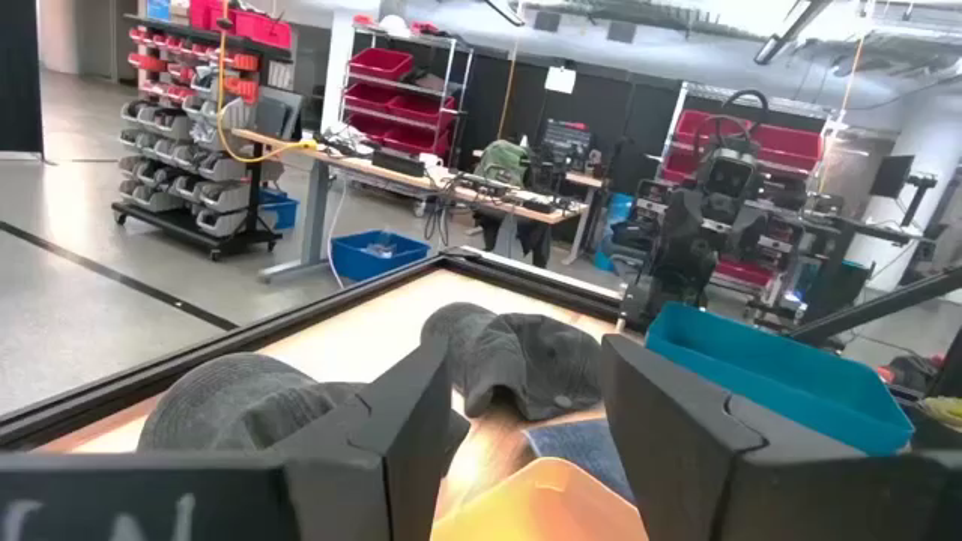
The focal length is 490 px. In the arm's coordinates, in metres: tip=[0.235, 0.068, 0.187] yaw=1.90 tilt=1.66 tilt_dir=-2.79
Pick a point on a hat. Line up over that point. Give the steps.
Hat: at (522, 353)
Where the gripper would land: below the image
Gap right in the image ≈ 0.059 m
Gap up in the image ≈ 0.346 m
Image right, in the arm's axes = (cos(yaw), sin(yaw)) = (cos(1.90), sin(1.90)) = (-0.323, 0.946)
Image up, in the arm's axes = (-sin(yaw), cos(yaw)) = (-0.946, -0.323)
Move = gap right × image right + gap up × image up = 0.059 × (-0.323, 0.946) + 0.346 × (-0.946, -0.323) = (-0.346, -0.056) m
Goal = tip + move = (0.235, 0.068) + (-0.346, -0.056) = (-0.111, 0.012) m
Distance to move = √((-0.346)² + (-0.056)²) = 0.351 m
Already lined up (within 0.02 m)? 0.351 ≥ 0.02, so no
